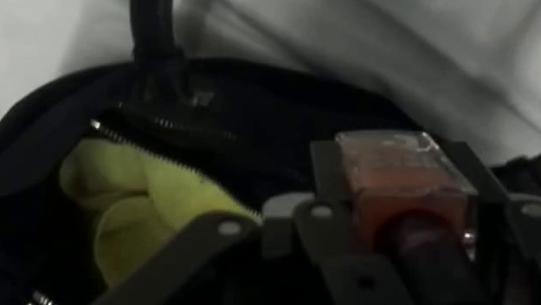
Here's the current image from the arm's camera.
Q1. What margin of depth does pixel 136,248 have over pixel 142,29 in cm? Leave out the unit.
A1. 12

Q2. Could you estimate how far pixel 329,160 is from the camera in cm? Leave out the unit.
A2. 15

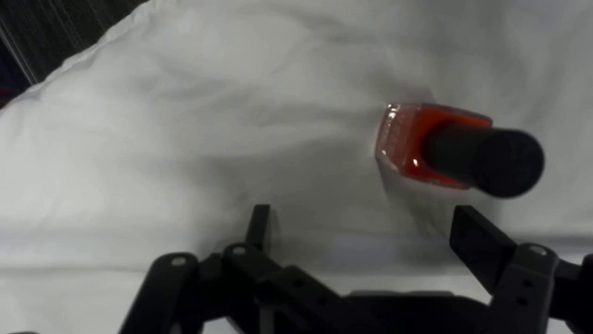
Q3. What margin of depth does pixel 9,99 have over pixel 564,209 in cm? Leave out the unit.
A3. 75

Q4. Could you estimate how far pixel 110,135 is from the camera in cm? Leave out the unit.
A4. 16

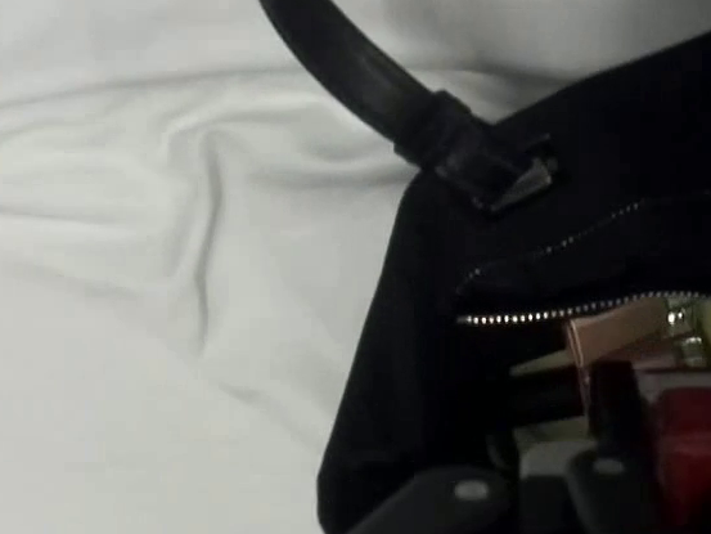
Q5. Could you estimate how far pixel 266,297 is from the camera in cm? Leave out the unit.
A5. 38

